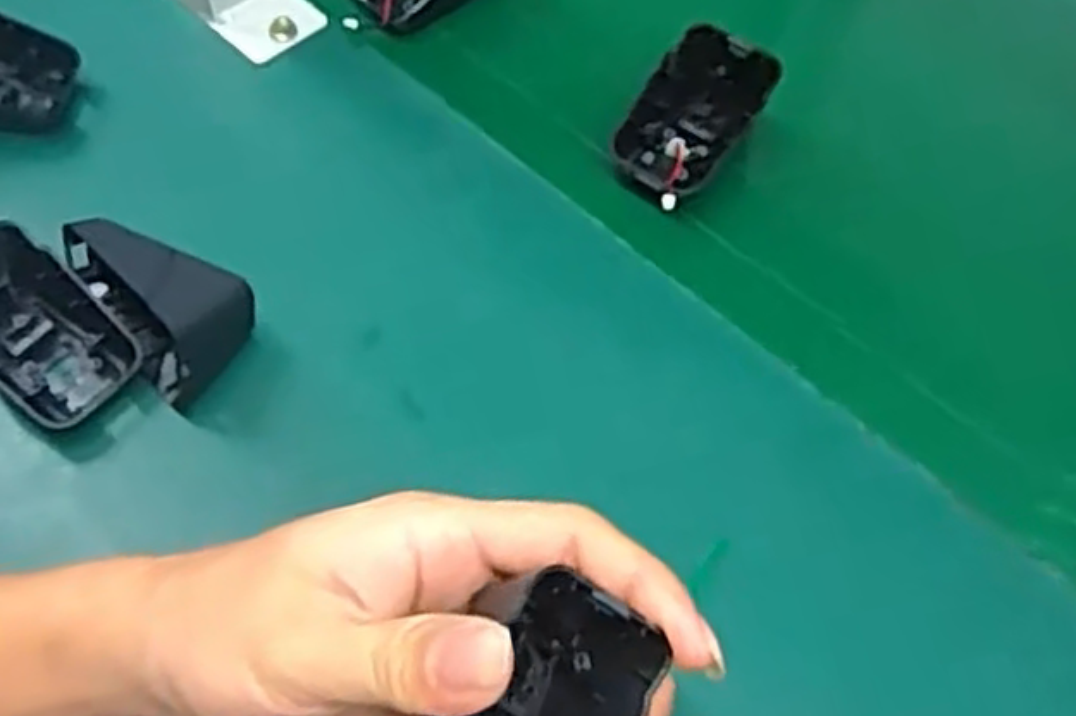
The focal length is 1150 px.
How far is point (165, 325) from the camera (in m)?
0.405
